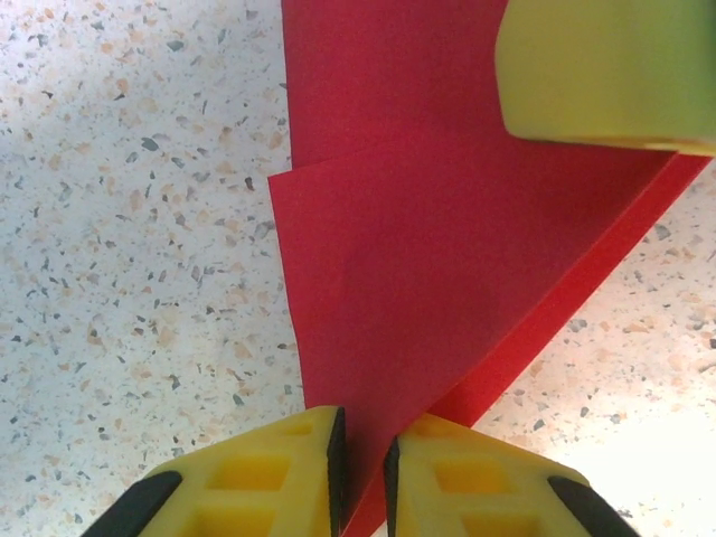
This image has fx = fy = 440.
Distance, please: fingertips to the red sheet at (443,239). Approximately 4.4 cm.
